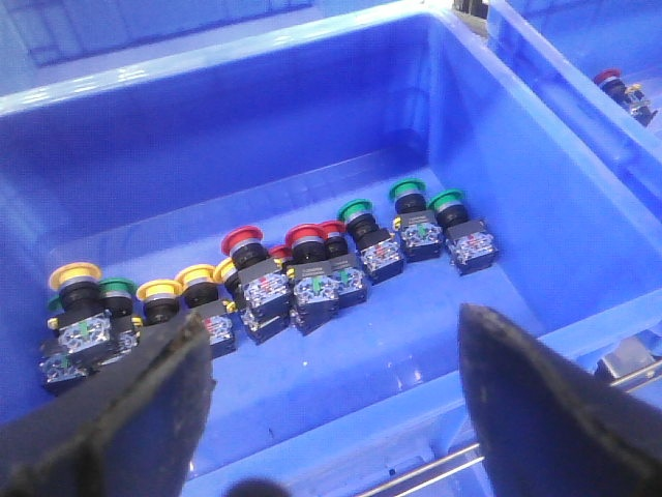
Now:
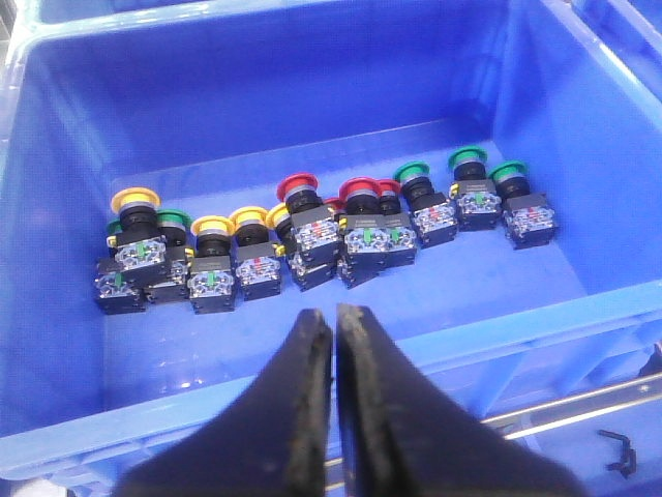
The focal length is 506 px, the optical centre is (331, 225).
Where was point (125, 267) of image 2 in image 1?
[70, 350]
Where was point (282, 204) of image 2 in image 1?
[229, 259]
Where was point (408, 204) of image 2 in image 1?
[354, 242]
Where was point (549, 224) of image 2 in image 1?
[490, 249]
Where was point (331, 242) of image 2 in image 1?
[281, 296]
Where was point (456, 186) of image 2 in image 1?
[399, 220]
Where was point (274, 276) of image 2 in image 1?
[227, 336]
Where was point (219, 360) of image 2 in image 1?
hidden
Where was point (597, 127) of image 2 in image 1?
[521, 159]
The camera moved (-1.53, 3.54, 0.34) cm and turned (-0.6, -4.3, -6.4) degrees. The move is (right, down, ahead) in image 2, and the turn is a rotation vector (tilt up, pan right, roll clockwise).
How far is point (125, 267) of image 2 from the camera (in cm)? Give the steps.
In image 1: (70, 350)
Lens distortion: small
Without the rotation = (70, 350) rotated by (0.6, 4.3, 6.4) degrees = (105, 313)
Disparity in y = 313 - 267 = 46 px
Pixels from centre = 313 - 225 = 88 px
Depth = (focal length × move down - pixels from centre × move ahead) / disparity = (506 × 3.54 - 88 × 0.34) / 46 = (1791.24 - 29.92) / 46 = 1761.32 / 46 = 38.3 cm
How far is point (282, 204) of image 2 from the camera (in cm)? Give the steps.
In image 1: (229, 259)
Lens distortion: small
Without the rotation = (229, 259) rotated by (0.6, 4.3, 6.4) degrees = (265, 244)
Disparity in y = 244 - 204 = 40 px
Pixels from centre = 244 - 225 = 19 px
Depth = (focal length × move down - pixels from centre × move ahead) / disparity = (506 × 3.54 - 19 × 0.34) / 40 = (1791.24 - 6.46) / 40 = 1784.78 / 40 = 44.6 cm
